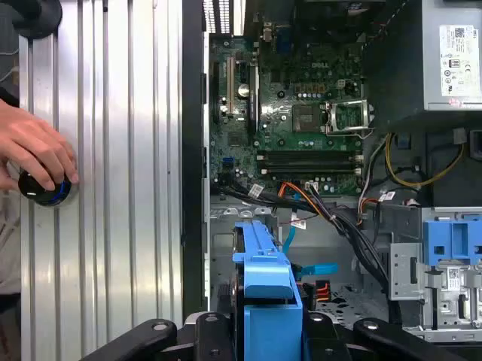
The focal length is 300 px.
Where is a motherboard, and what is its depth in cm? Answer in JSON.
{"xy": [288, 107], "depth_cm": 46.2}
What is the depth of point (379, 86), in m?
0.419
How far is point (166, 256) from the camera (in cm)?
47.3
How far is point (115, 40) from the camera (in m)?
0.475
